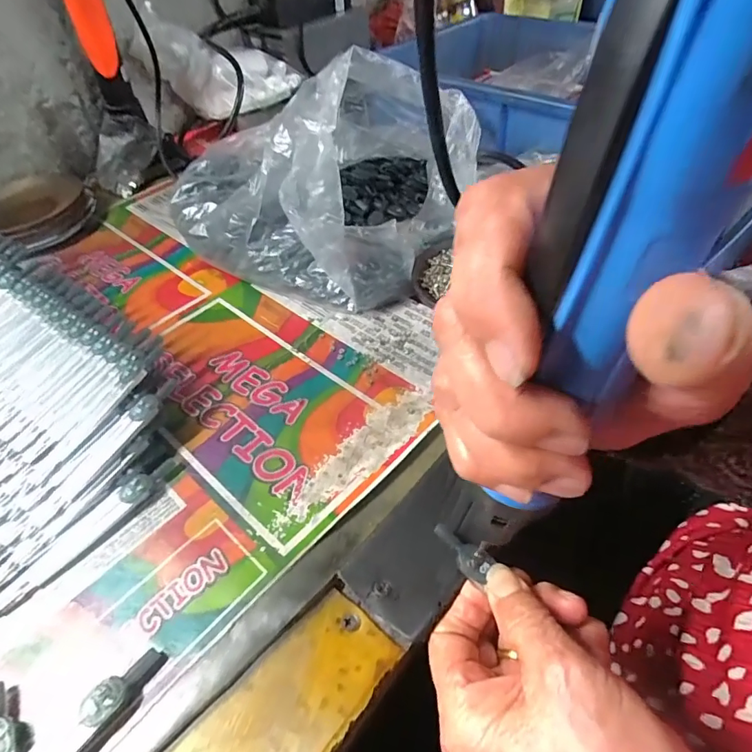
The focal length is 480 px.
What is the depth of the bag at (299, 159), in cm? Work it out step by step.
Edges: (178, 178), (409, 292)
Actual size ≈ 23.2 cm
Apparent size = √((409 − 178)² + (292 − 178)²) = 258 px
Distance from the camera = focal length × actual size ÷ apparent size = 480 × 23.2 ÷ 258 = 43.2 cm
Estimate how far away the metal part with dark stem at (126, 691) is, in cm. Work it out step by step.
Edges: (78, 721), (166, 654)
Actual size ≈ 4.8 cm
Apparent size = √((166 − 78)² + (721 − 654)²) = 111 px
Distance from the camera = focal length × actual size ÷ apparent size = 480 × 4.8 ÷ 111 = 20.8 cm
